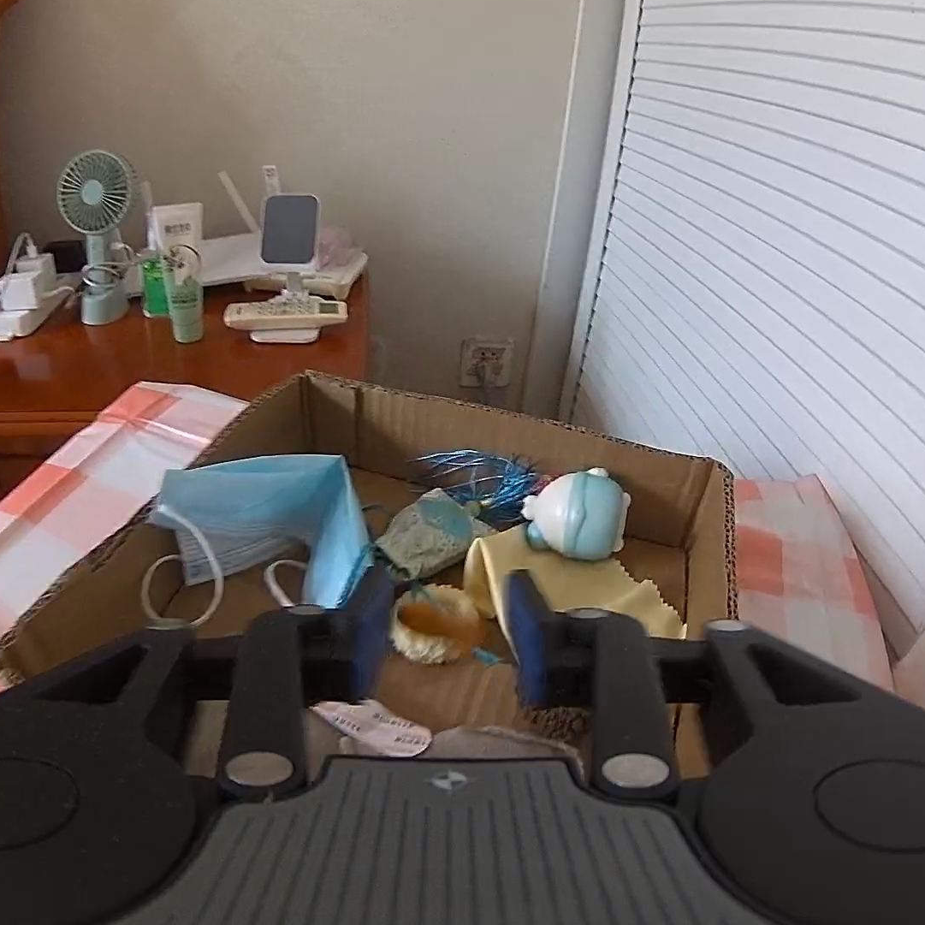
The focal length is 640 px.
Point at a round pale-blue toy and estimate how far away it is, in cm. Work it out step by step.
Pixel: (578, 514)
Opposite edges: (525, 503), (625, 520)
Span in pixels = sqrt((625 - 525)^2 + (520 - 503)^2) = 101 px
Physical span: about 5.4 cm
Distance from the camera = focal length * physical span / span in pixels = 640 * 5.4 / 101 = 34.2 cm
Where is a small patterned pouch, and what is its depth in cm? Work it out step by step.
Pixel: (433, 536)
Opposite edges: (403, 508), (458, 563)
Span in pixels = sqrt((458 - 403)^2 + (563 - 508)^2) = 78 px
Physical span: about 4.0 cm
Distance from the camera = focal length * physical span / span in pixels = 640 * 4.0 / 78 = 32.8 cm
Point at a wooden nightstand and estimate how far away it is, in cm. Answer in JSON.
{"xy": [69, 373], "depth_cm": 59.7}
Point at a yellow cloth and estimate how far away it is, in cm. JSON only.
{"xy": [587, 583], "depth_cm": 32.1}
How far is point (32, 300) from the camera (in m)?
0.647
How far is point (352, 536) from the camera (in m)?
0.282
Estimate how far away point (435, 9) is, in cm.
72.8
